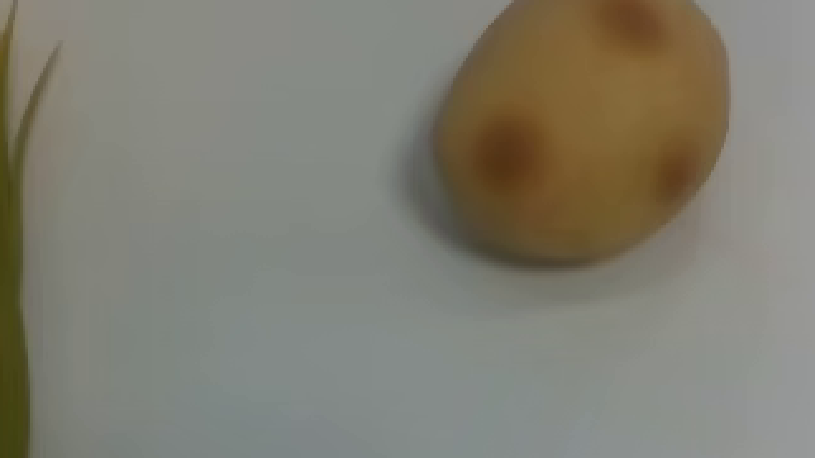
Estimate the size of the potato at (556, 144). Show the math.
Real size ≈ 7.5 cm
Endpoints: (471, 230), (695, 6)
Apparent size = √((695 − 471)² + (230 − 6)²) = 317 px
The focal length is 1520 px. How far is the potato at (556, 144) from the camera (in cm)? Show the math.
Distance = focal length × real size ÷ apparent size = 1520 × 7.5 ÷ 317 = 36.0 cm
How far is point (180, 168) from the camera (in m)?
0.415
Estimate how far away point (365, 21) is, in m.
0.429
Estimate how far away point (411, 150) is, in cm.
41.1
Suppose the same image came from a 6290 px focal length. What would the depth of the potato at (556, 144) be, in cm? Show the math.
Distance = focal length × real size ÷ apparent size = 6290 × 7.5 ÷ 317 = 148.8 cm
